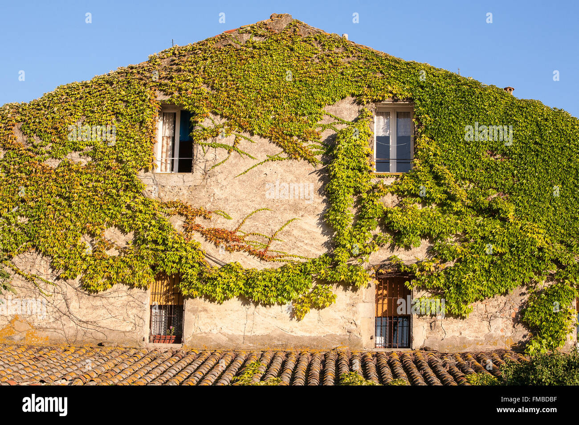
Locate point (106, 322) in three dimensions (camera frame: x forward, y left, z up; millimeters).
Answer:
(10883, 3822, -2313)

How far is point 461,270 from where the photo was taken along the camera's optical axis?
10.3 meters

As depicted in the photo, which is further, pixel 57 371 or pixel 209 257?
pixel 209 257

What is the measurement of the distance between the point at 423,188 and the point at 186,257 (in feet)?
16.6

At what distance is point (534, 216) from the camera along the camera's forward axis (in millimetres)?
10344

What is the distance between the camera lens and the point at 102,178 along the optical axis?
11.2m

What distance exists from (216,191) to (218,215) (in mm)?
522

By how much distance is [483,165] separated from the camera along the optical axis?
1066cm

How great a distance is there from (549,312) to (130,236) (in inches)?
337

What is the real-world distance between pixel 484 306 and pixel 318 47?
21.6 ft

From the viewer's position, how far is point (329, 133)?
36.5ft

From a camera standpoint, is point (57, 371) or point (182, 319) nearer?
point (57, 371)

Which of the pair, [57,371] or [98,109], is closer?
[57,371]

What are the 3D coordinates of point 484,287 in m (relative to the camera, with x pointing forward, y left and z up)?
(10.19, -3.81, -1.48)

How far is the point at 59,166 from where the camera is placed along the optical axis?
11.4 metres

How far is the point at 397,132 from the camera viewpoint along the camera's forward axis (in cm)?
1138

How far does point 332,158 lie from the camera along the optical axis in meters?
10.9

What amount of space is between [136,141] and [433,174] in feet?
20.9

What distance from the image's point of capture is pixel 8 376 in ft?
28.4

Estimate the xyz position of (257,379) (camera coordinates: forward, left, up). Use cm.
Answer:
(852, 53, -275)

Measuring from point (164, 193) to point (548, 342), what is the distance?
8.29 m
